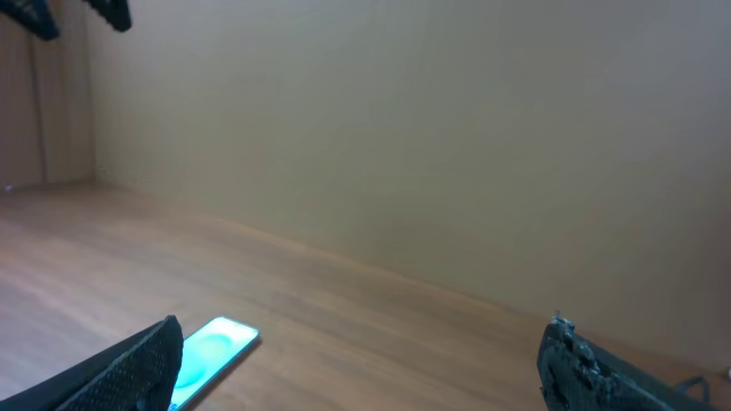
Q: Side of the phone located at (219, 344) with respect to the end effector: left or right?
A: Left.
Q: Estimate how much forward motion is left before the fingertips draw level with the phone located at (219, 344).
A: 25.3 centimetres.
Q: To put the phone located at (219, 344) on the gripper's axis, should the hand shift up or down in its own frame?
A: Down.
